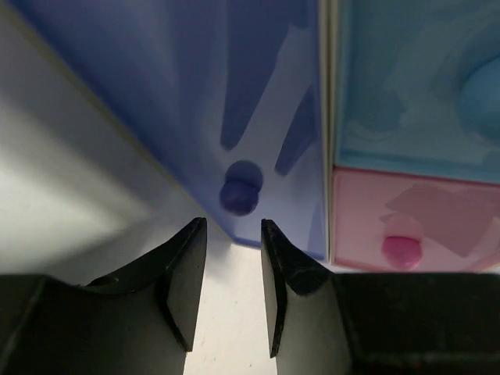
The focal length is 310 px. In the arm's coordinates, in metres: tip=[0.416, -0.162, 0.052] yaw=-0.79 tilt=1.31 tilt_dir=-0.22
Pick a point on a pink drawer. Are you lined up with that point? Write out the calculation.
Pink drawer: at (398, 222)
Going straight down, the gripper lands at: (160, 214)
Offset right in the picture ≈ 0.013 m
Offset up in the picture ≈ 0.005 m (as if seen from straight overhead; perspective puts the point's pixel below the landing spot)
Picture right, in the arm's axes = (cos(yaw), sin(yaw)) = (cos(-0.79), sin(-0.79)) = (0.704, -0.710)
Picture up, in the arm's axes = (-sin(yaw), cos(yaw)) = (0.710, 0.704)
Move = offset right · picture right + offset up · picture up = 0.013 · (0.704, -0.710) + 0.005 · (0.710, 0.704) = (0.013, -0.006) m
Target = tip + move = (0.416, -0.162) + (0.013, -0.006) = (0.429, -0.168) m
Distance to move = √(0.013² + (-0.006)²) = 0.014 m
Lined up (within 0.02 m)? 0.014 < 0.02, so yes
